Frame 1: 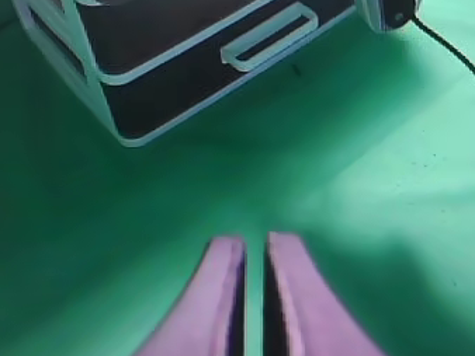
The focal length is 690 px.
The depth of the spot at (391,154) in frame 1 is 660 millimeters.
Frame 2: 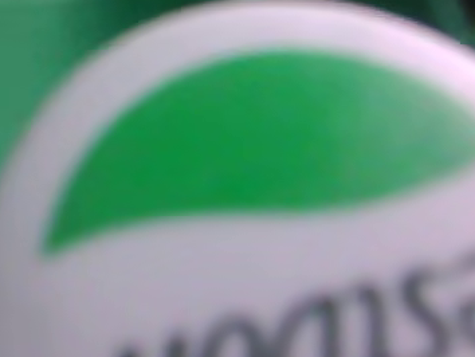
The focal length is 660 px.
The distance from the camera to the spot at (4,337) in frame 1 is 582 millimeters.
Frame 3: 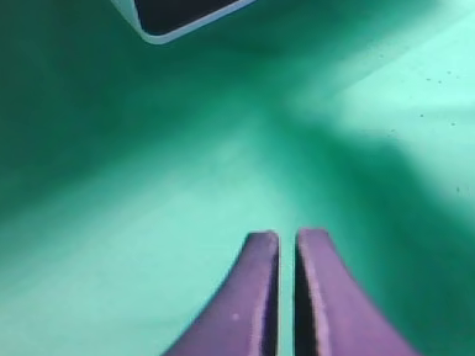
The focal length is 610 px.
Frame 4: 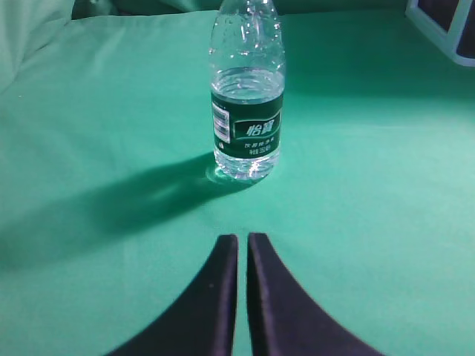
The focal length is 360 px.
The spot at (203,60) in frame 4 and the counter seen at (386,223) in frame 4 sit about 356 millimeters from each other.
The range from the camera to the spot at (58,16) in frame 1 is 622 millimeters.
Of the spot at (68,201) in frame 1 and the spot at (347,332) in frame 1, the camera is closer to the spot at (347,332) in frame 1.
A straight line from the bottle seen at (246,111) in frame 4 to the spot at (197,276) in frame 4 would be 200 millimeters long.
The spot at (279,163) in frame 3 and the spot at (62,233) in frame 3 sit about 187 millimeters from each other.
